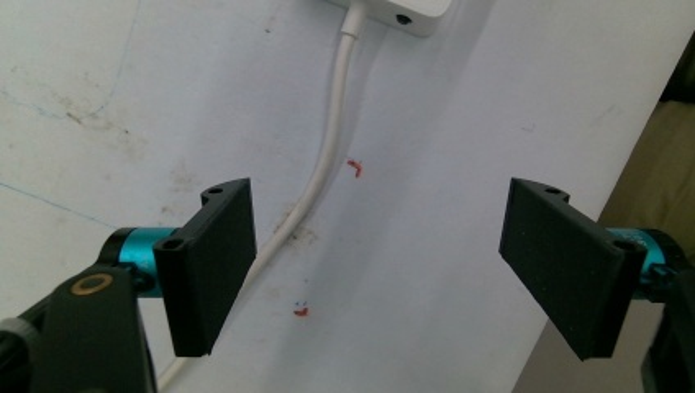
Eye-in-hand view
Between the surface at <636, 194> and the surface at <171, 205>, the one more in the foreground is the surface at <171, 205>.
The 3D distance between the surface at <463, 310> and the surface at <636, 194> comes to 9.0 inches.
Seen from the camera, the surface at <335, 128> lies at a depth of 8.0 inches.
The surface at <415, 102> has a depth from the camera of 8.1 inches.
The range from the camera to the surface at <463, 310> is 8.7 inches.
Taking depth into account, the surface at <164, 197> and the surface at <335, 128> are 4.5 inches apart.
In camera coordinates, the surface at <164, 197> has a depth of 8.6 inches.
